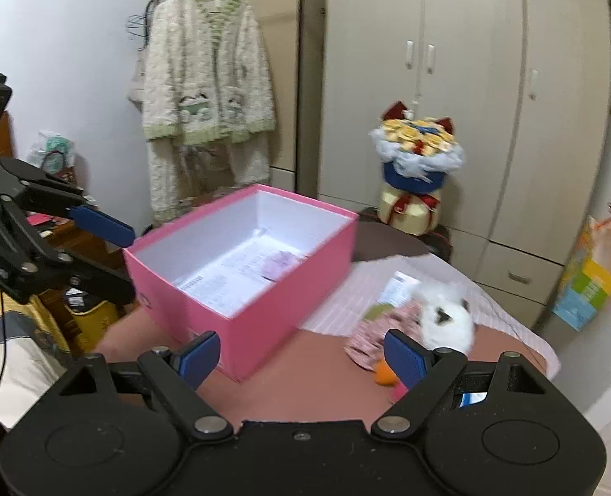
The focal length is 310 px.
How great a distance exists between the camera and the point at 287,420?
29.4 centimetres

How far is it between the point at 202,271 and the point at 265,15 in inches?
48.54

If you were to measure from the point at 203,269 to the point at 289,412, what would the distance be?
294 mm

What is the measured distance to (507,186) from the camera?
35.04 inches

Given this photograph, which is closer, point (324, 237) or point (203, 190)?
point (324, 237)

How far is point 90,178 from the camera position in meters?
1.291

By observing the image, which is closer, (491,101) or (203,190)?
(491,101)

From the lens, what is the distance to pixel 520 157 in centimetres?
82.5

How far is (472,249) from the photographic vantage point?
1.054 meters

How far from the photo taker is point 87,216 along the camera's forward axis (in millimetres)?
190

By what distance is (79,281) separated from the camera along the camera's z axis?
134mm

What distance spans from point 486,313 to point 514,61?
2.749ft

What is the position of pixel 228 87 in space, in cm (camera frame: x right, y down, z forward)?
(-30.0, -64.1, 108.7)

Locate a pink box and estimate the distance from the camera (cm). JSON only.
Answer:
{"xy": [256, 321], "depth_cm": 31.2}

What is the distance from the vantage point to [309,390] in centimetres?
32.8

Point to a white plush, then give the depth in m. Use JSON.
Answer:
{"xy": [443, 317], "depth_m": 0.350}

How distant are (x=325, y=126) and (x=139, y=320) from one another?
975mm

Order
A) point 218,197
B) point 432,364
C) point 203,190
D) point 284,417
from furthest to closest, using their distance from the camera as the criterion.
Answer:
point 203,190 > point 218,197 > point 284,417 > point 432,364

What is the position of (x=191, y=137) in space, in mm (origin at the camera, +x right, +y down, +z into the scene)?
(-419, -413, 1042)

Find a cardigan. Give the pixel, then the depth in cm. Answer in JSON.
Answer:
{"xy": [206, 113], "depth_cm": 103.6}
